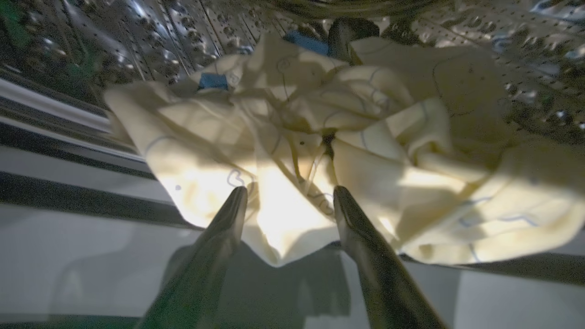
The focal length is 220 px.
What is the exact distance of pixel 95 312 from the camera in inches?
4.16

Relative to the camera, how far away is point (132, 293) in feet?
0.370

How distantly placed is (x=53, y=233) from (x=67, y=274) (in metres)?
0.021

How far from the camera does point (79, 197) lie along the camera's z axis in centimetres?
10.8

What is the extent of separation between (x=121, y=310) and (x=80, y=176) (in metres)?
0.072

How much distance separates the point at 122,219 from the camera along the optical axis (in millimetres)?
116

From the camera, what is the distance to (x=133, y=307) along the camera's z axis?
0.113m

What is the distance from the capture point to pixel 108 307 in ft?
0.355

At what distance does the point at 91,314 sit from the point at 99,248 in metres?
0.033

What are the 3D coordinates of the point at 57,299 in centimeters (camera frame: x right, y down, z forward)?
(-11.0, 6.6, 9.7)

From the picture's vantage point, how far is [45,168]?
0.099 m

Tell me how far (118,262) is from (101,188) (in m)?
0.040

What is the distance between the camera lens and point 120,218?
0.382 feet

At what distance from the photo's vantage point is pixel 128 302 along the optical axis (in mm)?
112

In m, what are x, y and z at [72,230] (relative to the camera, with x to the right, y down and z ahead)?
(-0.106, 0.034, 0.103)

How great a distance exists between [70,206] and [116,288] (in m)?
0.047

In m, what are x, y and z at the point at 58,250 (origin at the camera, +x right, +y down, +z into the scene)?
(-0.109, 0.042, 0.098)

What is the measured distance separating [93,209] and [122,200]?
1.3 centimetres
